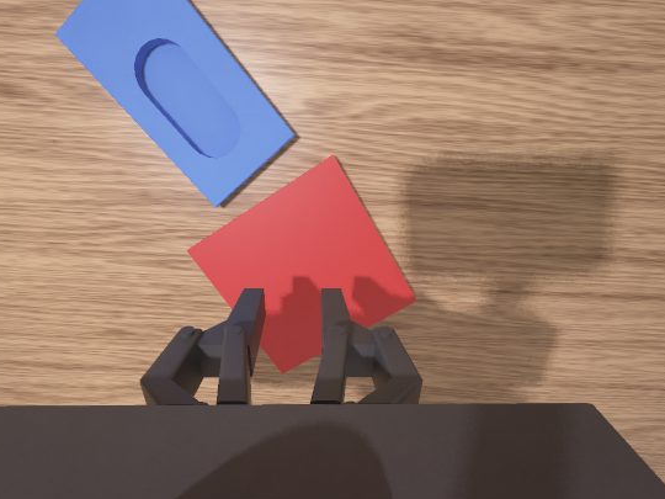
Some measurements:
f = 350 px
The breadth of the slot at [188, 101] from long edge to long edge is 2.7 cm.
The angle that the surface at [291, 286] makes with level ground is 0 deg.
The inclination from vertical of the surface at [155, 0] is 90 deg.
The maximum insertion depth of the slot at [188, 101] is 0.7 cm.
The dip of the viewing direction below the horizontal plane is 75 deg.
